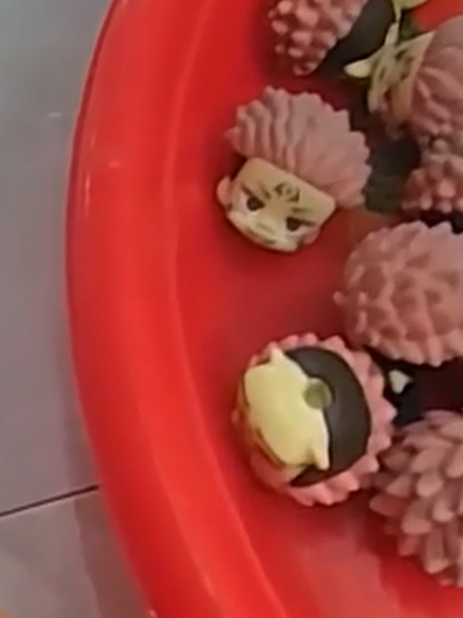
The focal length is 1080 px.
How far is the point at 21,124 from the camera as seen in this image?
0.570 ft

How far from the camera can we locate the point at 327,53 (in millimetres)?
161

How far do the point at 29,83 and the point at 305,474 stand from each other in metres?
0.086

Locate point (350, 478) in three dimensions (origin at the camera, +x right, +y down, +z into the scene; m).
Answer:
(0.014, 0.020, 0.130)

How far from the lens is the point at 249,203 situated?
0.149 meters

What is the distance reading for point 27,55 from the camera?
0.181 m

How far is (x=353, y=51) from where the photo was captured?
16.2cm

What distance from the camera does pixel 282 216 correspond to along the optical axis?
14.8 centimetres

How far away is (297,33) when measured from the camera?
0.525 ft

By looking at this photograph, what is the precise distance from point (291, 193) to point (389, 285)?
0.073 ft

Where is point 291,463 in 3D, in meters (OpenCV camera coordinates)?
(0.007, 0.018, 0.125)

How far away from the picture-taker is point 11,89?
0.177 meters

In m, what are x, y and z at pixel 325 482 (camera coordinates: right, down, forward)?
(0.011, 0.021, 0.131)

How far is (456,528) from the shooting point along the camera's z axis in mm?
122
